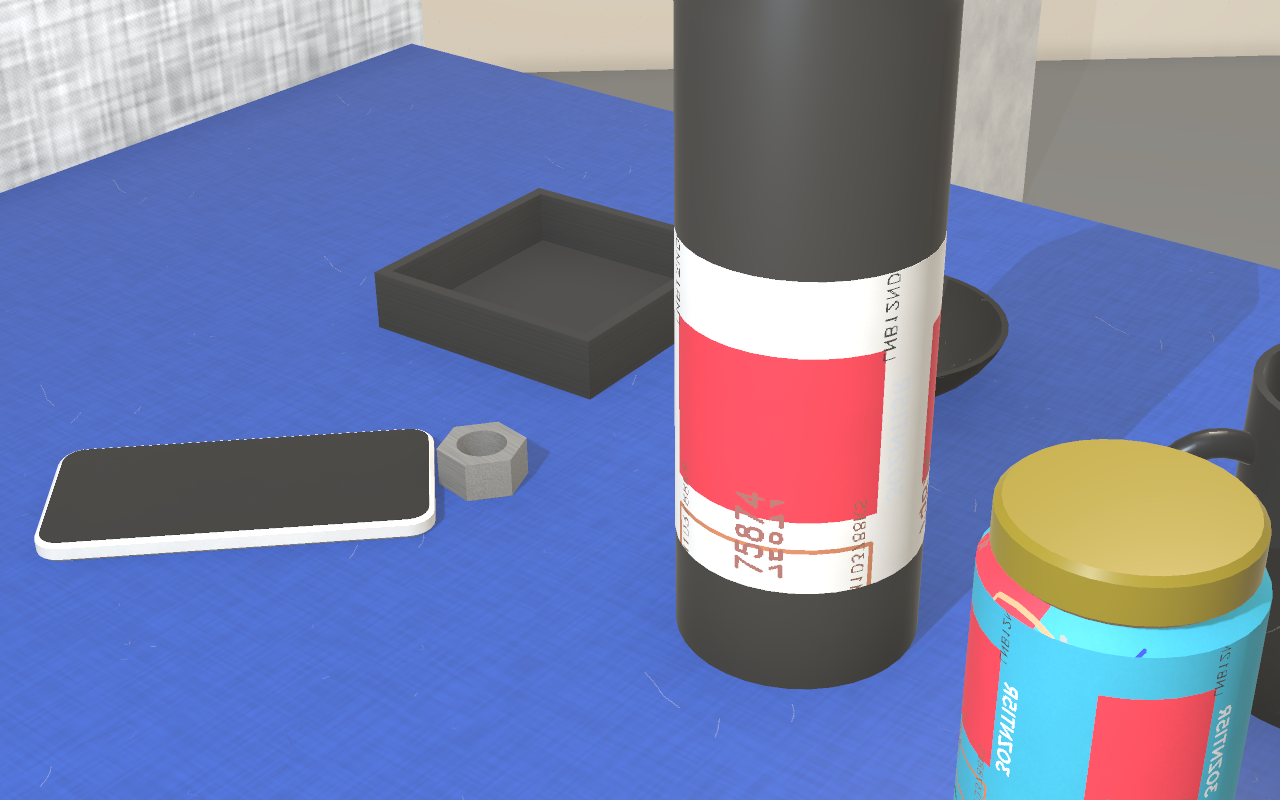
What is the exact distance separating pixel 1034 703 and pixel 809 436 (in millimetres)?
152

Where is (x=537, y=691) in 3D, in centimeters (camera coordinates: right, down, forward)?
(-3.5, 10.1, 63.2)

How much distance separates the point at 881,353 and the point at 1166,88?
3.030 metres

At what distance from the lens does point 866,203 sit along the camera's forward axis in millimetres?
546

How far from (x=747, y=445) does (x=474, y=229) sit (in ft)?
1.157

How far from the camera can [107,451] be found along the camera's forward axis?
76.2 centimetres

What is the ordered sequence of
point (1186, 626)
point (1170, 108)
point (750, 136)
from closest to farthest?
1. point (1186, 626)
2. point (750, 136)
3. point (1170, 108)

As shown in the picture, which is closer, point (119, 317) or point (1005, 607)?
point (1005, 607)

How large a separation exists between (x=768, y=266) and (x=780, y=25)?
0.247 feet

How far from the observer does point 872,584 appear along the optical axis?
2.025 ft

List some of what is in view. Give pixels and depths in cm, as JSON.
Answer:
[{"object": "nut", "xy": [482, 461], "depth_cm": 73.4}, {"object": "phone", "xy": [239, 494], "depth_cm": 73.2}]

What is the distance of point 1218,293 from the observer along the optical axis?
89.8cm

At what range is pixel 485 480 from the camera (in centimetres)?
73.7

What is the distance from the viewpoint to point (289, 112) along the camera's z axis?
1139 millimetres

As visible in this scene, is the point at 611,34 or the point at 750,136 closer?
the point at 750,136

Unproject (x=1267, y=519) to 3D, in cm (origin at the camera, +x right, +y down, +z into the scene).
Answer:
(15.4, 2.9, 44.9)

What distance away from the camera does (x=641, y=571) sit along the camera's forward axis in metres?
0.695

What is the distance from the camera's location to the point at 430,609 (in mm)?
675
